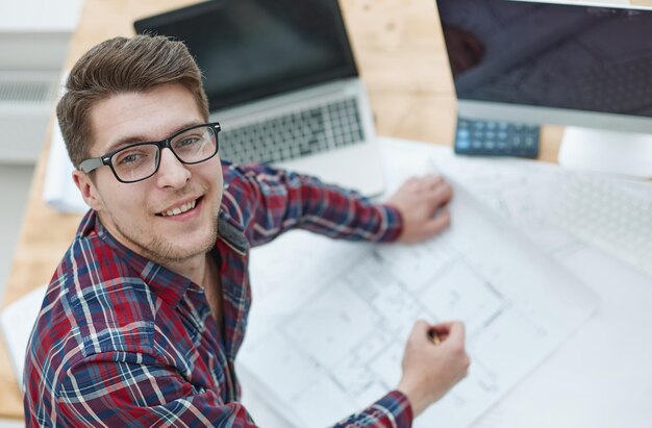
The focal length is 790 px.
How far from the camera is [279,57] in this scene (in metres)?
1.32

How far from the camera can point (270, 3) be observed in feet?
4.09

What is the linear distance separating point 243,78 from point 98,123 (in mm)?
453

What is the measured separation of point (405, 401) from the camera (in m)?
1.06

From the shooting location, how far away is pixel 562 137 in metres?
1.30

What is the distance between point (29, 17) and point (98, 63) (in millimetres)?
1155

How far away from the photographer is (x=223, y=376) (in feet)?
3.54

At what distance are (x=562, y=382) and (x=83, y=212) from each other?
2.77 feet

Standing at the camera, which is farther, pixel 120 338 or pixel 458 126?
pixel 458 126

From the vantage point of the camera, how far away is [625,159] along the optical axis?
48.8 inches

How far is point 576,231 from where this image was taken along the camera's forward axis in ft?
4.00

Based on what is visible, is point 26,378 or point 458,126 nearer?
point 26,378

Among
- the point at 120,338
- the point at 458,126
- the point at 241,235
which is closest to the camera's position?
the point at 120,338

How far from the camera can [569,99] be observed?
113cm

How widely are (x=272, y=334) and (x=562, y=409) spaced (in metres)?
0.44

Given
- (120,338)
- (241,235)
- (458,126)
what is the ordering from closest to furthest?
(120,338) < (241,235) < (458,126)

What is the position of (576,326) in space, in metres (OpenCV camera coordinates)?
(0.36, 0.16, 1.15)

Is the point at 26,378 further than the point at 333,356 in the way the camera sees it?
No

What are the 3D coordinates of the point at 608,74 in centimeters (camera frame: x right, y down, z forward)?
(37, -18, 105)

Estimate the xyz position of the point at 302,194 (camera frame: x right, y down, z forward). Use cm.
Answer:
(-4, -3, 121)

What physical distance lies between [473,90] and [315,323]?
0.43m

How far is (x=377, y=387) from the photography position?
118 cm

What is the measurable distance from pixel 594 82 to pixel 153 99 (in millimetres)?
586
